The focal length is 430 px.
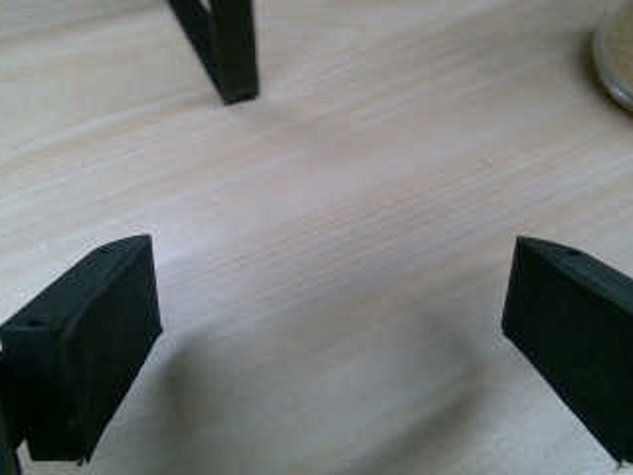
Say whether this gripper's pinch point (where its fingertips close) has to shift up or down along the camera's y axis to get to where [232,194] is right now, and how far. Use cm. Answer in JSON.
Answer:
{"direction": "up", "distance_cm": 2.3}

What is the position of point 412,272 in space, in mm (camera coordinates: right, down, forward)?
(31, 11, 143)

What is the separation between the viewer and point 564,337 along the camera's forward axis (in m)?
0.084

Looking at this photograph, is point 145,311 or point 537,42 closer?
point 145,311

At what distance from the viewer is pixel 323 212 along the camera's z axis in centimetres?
15.3

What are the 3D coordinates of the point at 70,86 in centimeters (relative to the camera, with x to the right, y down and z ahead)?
(-10.6, -6.5, 17.8)

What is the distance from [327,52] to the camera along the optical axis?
0.667 feet

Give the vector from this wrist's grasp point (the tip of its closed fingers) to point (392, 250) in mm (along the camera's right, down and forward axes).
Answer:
(22, -3, 33)

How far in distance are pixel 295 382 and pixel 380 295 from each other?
1.50 inches

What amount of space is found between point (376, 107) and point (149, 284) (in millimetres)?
129

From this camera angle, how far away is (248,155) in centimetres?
16.4

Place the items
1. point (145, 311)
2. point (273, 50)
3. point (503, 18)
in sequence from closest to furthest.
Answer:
point (145, 311)
point (273, 50)
point (503, 18)

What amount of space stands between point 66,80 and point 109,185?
66 millimetres

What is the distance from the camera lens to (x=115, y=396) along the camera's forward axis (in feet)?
0.253

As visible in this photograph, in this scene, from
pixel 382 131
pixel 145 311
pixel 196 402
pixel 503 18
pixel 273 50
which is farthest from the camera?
pixel 503 18

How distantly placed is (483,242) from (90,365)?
128 millimetres

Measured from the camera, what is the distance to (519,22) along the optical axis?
0.752ft

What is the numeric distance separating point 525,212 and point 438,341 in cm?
6.4

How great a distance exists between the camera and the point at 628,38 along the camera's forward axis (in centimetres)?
19.4

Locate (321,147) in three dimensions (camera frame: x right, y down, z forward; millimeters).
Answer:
(2, -36, 170)

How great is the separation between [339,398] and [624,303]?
0.239ft

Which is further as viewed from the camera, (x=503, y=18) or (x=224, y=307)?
(x=503, y=18)

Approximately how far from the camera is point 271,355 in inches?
4.88

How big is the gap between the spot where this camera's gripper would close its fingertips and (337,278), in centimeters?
2.6

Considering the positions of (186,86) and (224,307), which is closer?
(224,307)

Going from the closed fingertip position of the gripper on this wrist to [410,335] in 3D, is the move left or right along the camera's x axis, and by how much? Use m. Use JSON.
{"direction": "right", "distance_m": 0.024}

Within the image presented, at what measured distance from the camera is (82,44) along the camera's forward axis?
0.194m
